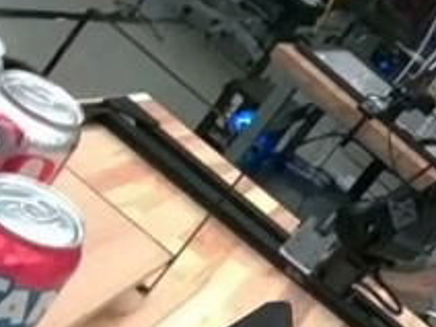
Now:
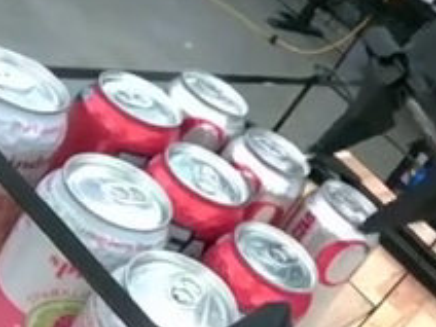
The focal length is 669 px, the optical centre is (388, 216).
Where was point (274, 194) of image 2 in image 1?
[41, 145]
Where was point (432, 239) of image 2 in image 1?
[238, 182]
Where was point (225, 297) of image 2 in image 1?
out of view
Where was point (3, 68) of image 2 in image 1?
out of view
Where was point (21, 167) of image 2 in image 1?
out of view
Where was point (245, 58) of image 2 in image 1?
out of view
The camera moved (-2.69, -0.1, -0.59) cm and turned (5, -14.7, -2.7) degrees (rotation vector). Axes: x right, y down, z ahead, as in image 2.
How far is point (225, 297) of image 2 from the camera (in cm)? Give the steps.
Match in image 1: out of view, so can't triangulate
Depth ~ 32.3 cm
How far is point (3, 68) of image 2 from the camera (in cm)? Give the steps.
Match in image 1: out of view, so can't triangulate
Depth ~ 36.0 cm
